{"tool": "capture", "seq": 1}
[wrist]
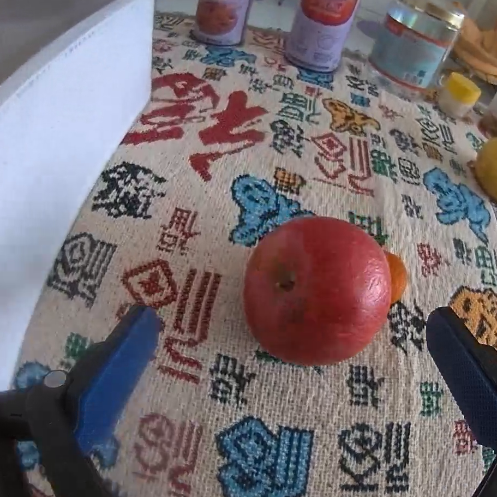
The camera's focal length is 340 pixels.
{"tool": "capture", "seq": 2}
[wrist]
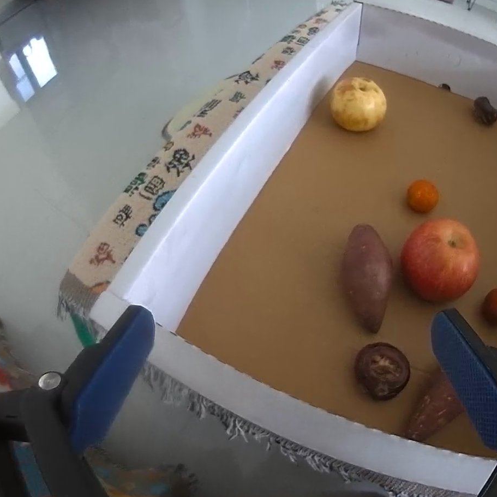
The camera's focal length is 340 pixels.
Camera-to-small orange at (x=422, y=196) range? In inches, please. 12 inches
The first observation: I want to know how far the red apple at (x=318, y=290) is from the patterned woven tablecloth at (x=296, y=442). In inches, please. 3 inches
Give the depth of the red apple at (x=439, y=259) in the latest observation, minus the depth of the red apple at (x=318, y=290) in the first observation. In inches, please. 4 inches
